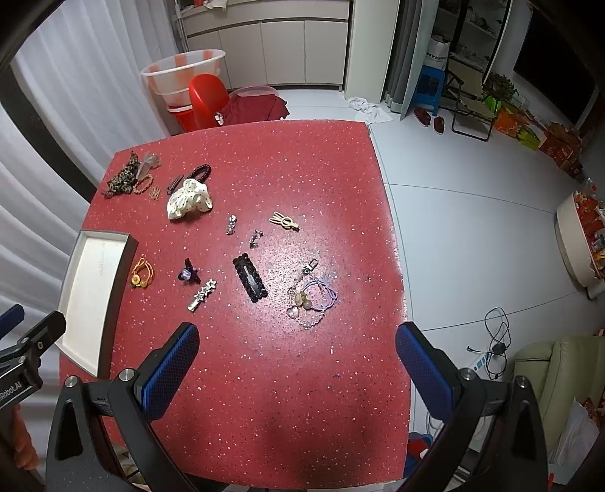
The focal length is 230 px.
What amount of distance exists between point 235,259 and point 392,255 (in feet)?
0.859

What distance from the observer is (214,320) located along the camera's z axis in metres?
0.338

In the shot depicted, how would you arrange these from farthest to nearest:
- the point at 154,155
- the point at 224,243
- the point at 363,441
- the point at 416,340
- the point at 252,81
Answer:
the point at 252,81 → the point at 154,155 → the point at 224,243 → the point at 363,441 → the point at 416,340

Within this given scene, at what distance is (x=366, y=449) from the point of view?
25.4 centimetres

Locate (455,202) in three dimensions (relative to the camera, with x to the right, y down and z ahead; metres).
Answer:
(0.900, -0.317, 1.063)

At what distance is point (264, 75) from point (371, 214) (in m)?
1.618

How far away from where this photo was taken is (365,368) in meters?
0.305

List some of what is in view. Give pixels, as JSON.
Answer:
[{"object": "sofa", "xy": [559, 378]}, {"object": "pink ties", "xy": [312, 297]}]

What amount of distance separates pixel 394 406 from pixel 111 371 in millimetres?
502

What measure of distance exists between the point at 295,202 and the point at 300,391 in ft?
1.032

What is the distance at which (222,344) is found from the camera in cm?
32.4

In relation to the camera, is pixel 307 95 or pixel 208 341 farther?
pixel 307 95

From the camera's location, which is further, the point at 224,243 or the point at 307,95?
the point at 307,95

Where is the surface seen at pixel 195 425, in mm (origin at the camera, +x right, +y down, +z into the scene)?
(-159, 264, 273)

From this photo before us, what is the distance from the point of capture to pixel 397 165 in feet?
3.803

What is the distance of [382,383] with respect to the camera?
29.4cm

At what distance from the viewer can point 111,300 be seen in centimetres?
32.2

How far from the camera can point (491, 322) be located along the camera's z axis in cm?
81.1
